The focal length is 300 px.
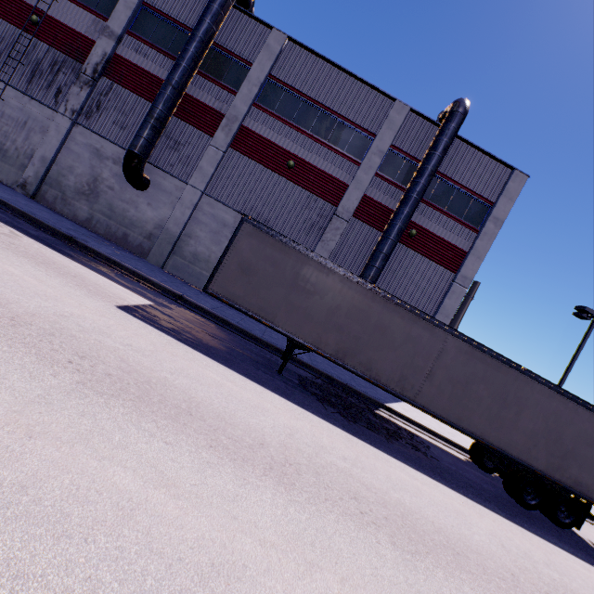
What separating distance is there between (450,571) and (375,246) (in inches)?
528

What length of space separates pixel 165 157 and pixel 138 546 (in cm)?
1847

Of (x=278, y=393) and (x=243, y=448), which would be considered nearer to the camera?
(x=243, y=448)

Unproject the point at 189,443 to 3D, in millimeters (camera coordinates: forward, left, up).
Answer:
(4094, 1478, -2015)

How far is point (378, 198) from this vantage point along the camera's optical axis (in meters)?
17.2

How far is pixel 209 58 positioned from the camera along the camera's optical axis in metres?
16.9

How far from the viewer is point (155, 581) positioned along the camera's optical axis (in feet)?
7.57

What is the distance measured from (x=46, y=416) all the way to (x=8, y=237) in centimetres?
841

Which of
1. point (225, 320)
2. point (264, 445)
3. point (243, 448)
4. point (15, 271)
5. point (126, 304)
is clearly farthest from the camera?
point (225, 320)

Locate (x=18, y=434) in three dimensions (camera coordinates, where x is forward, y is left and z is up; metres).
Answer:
(2.88, 2.71, -1.34)

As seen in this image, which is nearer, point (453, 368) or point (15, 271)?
point (15, 271)

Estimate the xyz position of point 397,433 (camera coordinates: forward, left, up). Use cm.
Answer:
(1031, -350, -475)

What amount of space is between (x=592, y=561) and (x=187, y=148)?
2293 cm

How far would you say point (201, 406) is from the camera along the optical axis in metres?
5.21

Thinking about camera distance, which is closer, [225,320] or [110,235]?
[225,320]

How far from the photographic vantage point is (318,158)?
17094 mm

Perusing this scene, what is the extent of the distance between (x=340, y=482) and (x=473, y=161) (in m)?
19.1

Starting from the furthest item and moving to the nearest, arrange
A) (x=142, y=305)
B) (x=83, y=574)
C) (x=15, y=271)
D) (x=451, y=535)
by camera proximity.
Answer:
(x=142, y=305), (x=15, y=271), (x=451, y=535), (x=83, y=574)

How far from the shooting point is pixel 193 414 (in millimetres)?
4824

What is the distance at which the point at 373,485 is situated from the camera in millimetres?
5707

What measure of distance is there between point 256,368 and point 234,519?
575 centimetres

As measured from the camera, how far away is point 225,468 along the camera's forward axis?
3.98 meters

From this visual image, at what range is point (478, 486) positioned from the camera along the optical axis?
9289 millimetres
